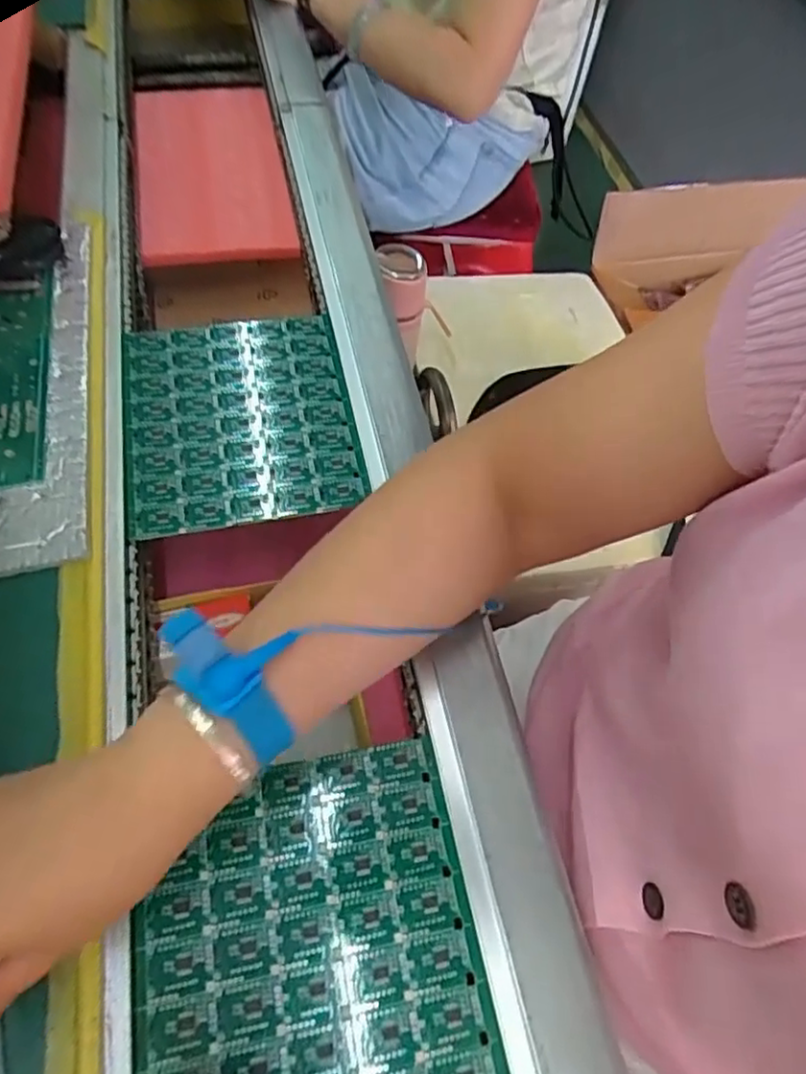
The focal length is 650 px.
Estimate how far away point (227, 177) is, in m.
0.656
